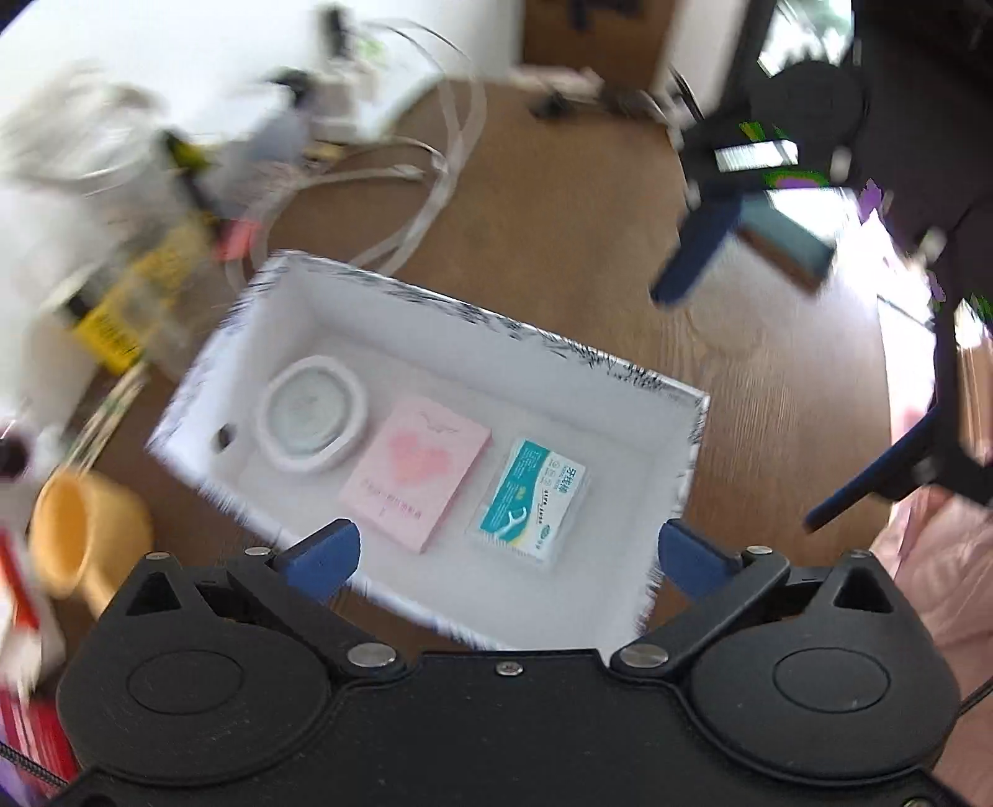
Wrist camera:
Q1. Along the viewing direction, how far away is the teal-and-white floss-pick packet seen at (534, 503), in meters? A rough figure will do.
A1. 0.27

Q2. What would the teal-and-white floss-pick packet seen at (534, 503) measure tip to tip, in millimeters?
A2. 64

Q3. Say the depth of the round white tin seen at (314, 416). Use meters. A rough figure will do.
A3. 0.27

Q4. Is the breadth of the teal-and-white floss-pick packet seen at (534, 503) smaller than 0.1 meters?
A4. yes

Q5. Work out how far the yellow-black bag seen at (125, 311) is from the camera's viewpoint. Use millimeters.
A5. 230

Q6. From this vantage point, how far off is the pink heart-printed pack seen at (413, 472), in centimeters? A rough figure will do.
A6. 27

